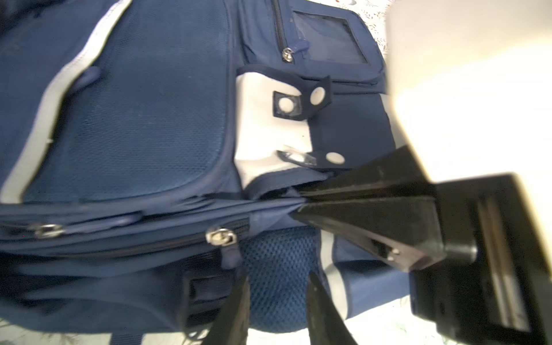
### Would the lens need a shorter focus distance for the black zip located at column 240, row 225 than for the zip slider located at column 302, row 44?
Yes

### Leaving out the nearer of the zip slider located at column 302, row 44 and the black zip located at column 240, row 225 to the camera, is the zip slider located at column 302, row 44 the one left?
Yes

